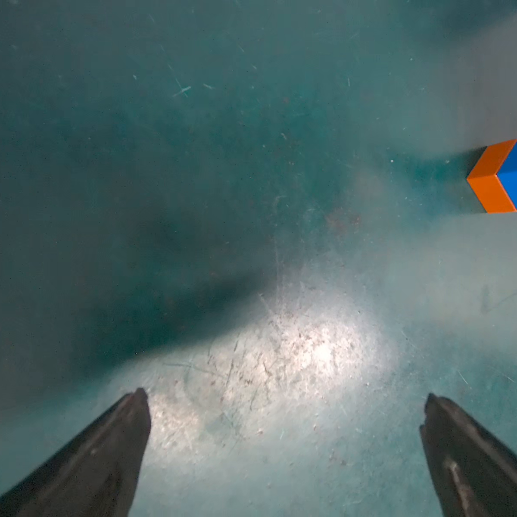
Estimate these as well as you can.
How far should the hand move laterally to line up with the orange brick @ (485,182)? Right by 4.8 in.
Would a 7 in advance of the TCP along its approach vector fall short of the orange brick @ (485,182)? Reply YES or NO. NO.
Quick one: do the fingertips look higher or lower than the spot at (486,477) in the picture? Higher.
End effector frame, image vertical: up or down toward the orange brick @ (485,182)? Up.
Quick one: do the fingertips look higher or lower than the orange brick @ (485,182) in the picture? Lower.
